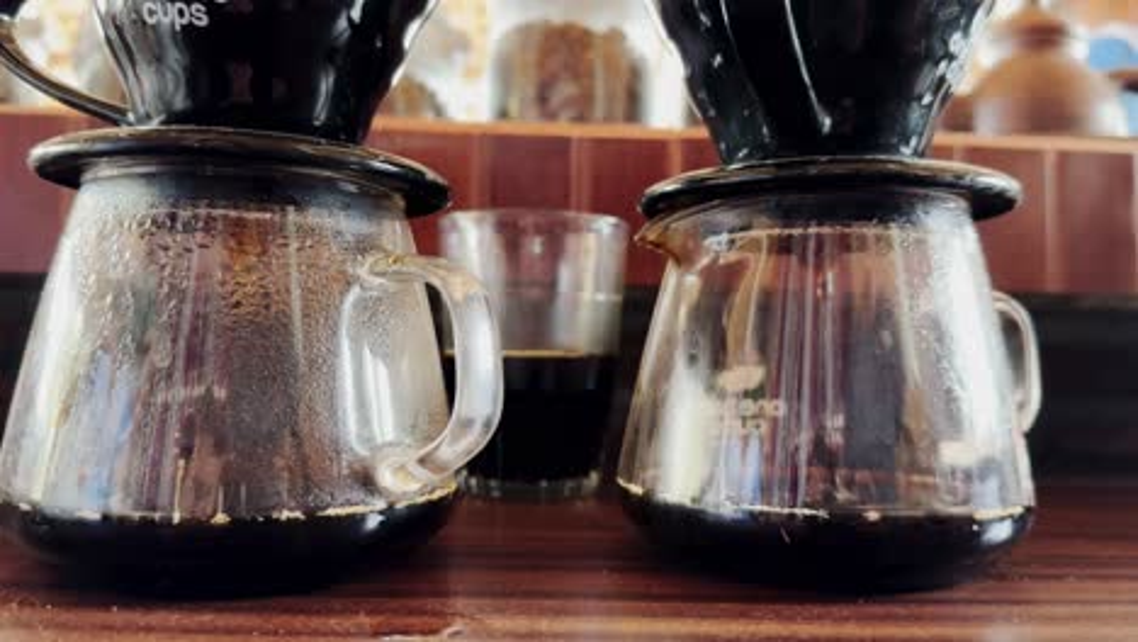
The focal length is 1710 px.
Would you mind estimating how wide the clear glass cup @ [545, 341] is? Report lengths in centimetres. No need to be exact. 6 cm
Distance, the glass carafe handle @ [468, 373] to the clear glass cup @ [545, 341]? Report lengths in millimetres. 189 mm
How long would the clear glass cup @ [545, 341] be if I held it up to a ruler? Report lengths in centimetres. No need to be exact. 10 cm
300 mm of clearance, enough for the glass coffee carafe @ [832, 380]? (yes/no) yes
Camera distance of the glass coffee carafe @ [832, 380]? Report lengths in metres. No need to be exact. 0.44 m
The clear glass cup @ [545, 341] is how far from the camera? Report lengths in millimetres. 621 mm
